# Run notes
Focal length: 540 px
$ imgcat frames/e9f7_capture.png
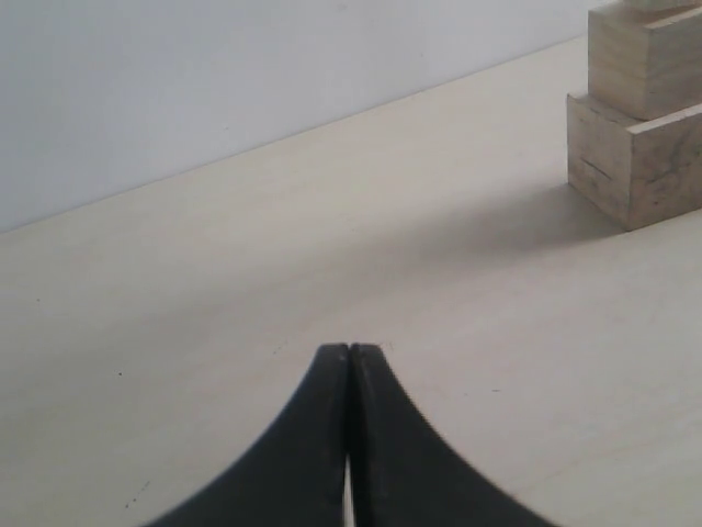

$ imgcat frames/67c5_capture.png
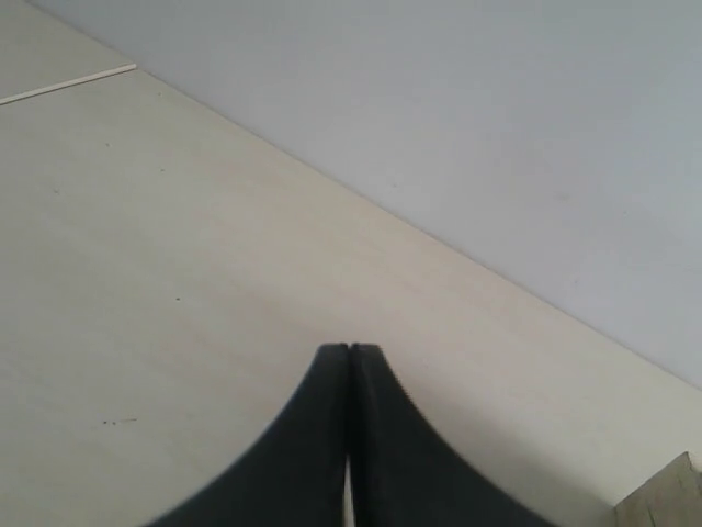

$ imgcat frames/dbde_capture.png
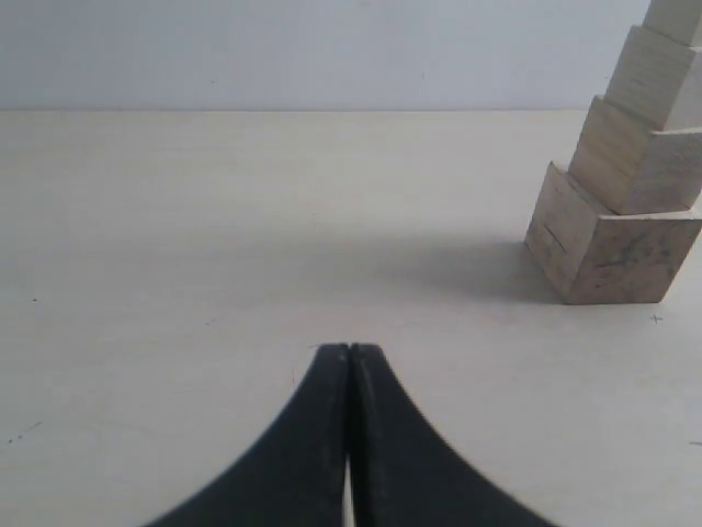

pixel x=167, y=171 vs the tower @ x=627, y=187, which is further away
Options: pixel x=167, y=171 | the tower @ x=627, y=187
pixel x=167, y=171
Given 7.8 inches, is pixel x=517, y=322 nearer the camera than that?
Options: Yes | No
No
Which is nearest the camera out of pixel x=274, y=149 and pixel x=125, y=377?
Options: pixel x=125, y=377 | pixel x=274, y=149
pixel x=125, y=377
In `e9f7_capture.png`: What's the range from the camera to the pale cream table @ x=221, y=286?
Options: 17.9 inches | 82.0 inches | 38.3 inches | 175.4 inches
17.9 inches
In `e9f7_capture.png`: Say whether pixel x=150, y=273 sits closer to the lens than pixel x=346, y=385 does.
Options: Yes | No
No
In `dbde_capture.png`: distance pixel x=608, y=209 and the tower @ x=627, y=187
0.9 inches.
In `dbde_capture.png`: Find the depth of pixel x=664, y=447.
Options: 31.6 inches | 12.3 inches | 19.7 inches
12.3 inches
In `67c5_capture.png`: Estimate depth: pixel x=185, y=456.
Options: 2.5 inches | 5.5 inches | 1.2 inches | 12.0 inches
12.0 inches
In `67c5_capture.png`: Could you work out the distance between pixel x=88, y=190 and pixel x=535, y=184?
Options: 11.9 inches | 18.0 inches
18.0 inches
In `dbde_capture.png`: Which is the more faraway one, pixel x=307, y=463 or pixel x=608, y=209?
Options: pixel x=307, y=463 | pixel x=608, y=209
pixel x=608, y=209
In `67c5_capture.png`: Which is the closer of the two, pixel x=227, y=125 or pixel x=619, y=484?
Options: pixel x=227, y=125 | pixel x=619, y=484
pixel x=619, y=484
